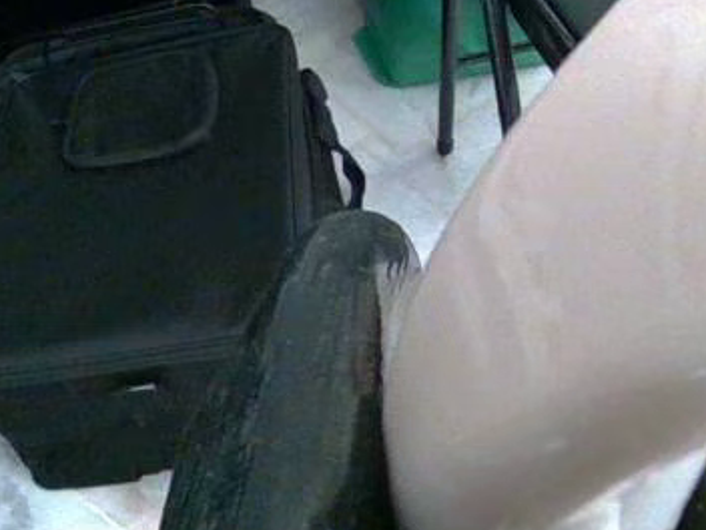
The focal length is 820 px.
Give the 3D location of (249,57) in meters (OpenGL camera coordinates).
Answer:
(-0.115, 0.234, -0.902)

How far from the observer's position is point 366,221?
3.50 inches

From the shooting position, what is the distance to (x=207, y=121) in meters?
0.846

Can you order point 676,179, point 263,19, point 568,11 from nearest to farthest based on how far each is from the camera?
point 676,179
point 568,11
point 263,19

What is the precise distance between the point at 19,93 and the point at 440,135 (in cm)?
52.1

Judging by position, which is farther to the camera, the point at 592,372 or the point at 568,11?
the point at 568,11

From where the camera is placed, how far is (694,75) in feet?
0.208

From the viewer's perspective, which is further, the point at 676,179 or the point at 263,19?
the point at 263,19

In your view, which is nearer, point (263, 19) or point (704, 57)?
point (704, 57)

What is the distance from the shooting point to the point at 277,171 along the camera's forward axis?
784 mm

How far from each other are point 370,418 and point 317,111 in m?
0.841

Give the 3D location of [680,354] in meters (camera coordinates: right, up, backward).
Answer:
(0.025, -0.007, -0.061)

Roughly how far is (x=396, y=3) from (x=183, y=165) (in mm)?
444

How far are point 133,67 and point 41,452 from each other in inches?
17.19

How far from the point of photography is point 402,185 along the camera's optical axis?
107.2cm

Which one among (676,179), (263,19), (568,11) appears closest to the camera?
(676,179)

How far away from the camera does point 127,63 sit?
0.943 meters

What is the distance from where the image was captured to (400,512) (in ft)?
0.214

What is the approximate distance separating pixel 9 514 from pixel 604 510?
932mm

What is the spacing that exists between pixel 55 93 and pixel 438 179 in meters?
0.485

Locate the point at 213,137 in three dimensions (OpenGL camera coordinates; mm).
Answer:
(-143, 132, -830)

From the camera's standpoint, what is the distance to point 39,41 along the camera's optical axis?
98.3 centimetres

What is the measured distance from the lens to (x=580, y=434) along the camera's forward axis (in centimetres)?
6.6
